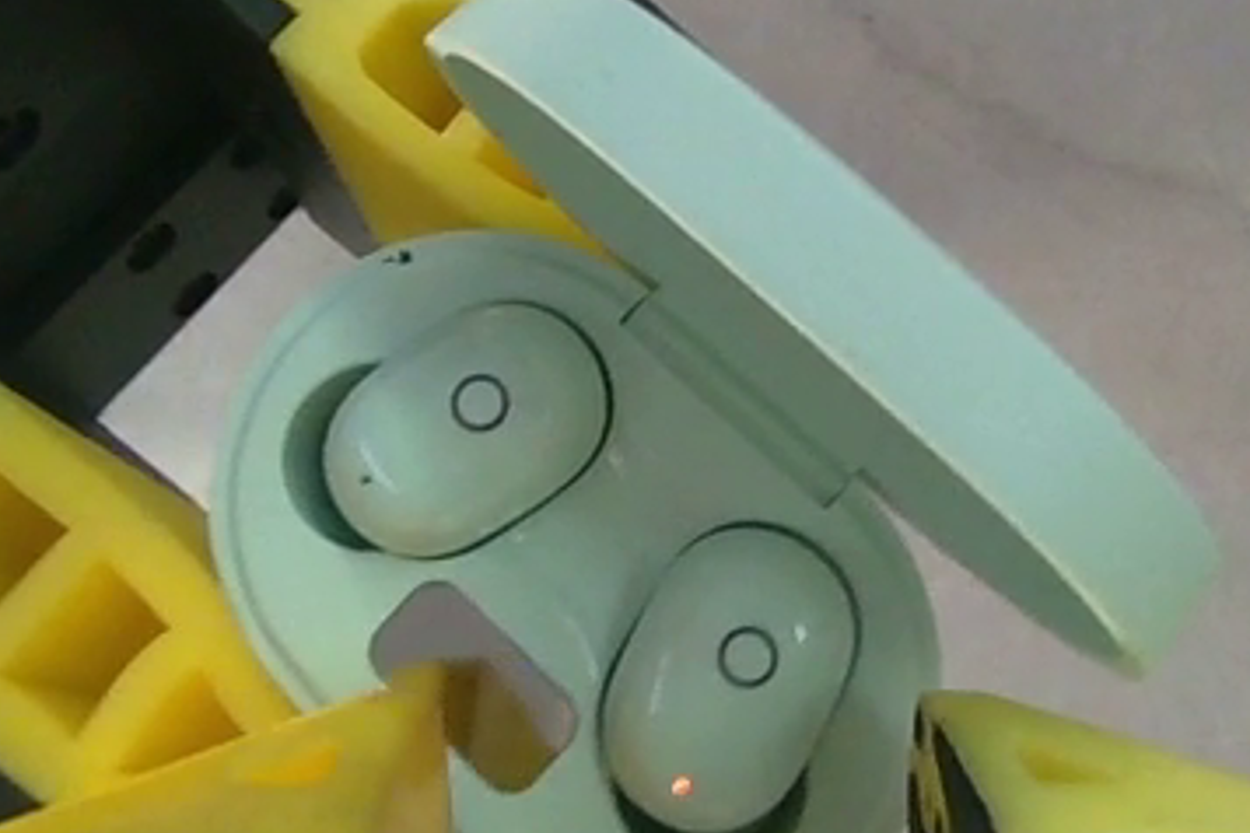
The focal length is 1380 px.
Input: So in this shot, is the earbud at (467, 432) right or left of the pale green charging case at (817, 379)?
Output: Left
Input: Does the earbud measure narrower than 2.8 cm? Yes or no?
Output: Yes
